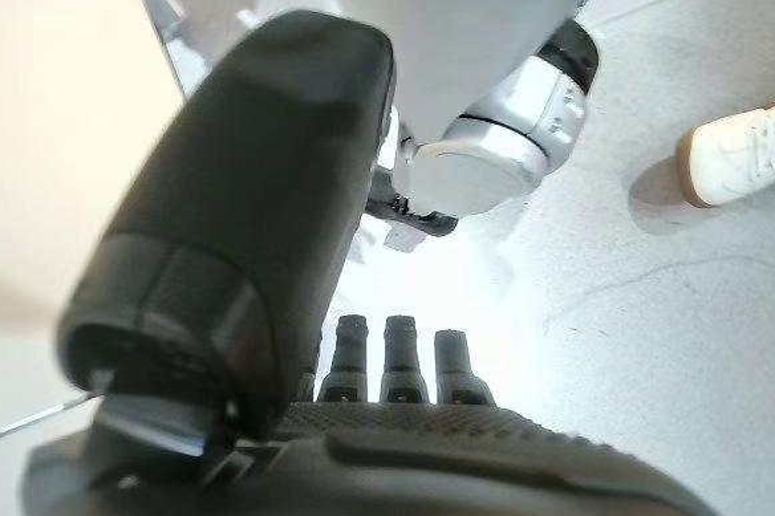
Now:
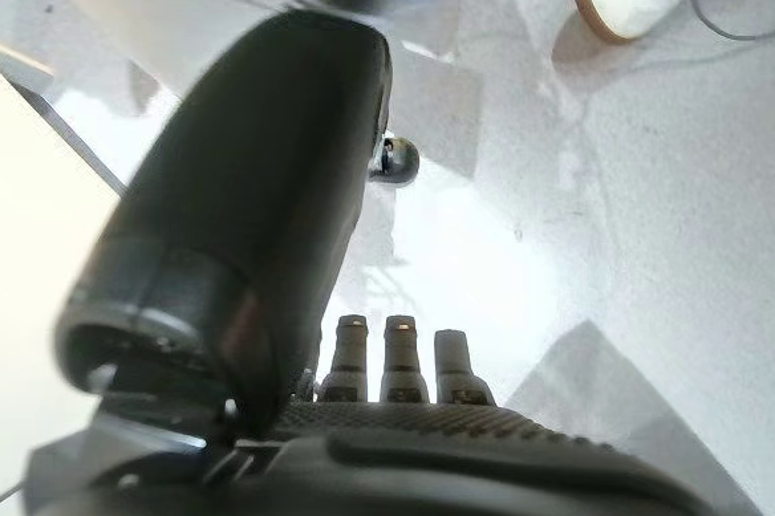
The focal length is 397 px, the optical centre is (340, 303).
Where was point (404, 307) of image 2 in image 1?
hidden
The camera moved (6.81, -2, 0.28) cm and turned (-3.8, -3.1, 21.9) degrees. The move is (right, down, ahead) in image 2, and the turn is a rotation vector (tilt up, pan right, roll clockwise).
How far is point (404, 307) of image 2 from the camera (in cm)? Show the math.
In image 1: hidden, so can't triangulate
Depth by eye ≈ 64.0 cm
